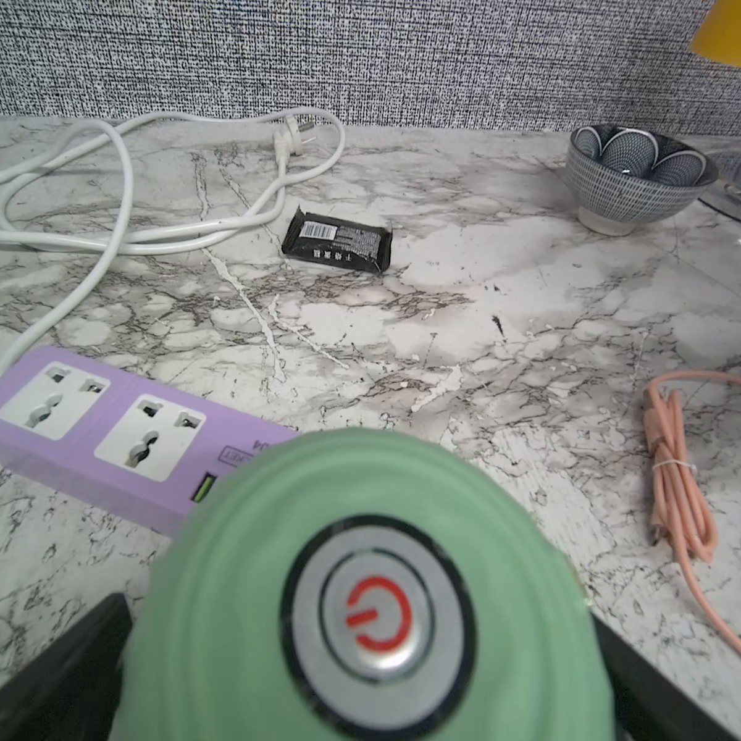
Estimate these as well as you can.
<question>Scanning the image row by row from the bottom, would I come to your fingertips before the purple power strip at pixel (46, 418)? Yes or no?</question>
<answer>Yes.</answer>
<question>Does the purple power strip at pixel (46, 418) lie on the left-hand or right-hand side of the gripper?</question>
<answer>Left.</answer>
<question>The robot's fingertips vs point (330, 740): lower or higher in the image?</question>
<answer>Higher.</answer>
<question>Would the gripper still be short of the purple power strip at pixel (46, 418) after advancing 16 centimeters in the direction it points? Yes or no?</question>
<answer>No.</answer>
